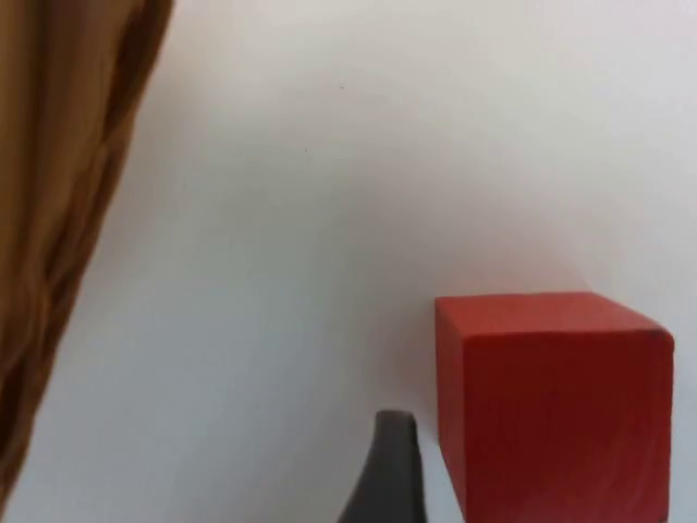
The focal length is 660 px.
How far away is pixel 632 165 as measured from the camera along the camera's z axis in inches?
7.57

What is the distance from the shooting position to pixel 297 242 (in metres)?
0.198

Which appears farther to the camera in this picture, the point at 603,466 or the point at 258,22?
the point at 258,22

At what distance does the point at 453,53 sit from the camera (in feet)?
0.621

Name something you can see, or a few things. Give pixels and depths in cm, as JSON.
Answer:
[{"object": "cube", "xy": [555, 404], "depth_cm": 15.0}]

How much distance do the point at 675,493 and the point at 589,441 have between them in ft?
0.250

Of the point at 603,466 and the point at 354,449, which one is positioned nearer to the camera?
the point at 603,466

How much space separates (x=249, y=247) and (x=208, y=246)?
0.041 ft

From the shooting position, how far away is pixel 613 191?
193mm

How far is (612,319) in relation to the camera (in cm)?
15.9

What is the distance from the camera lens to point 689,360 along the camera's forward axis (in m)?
0.199

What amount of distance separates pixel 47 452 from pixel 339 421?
0.091 metres

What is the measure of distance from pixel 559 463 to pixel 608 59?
0.113 meters

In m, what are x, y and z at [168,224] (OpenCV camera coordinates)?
(-0.053, -0.017, 0.198)

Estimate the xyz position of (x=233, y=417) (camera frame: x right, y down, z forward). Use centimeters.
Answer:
(-3.5, 4.2, 20.5)

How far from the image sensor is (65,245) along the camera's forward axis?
0.622 feet

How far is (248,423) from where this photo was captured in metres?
0.205
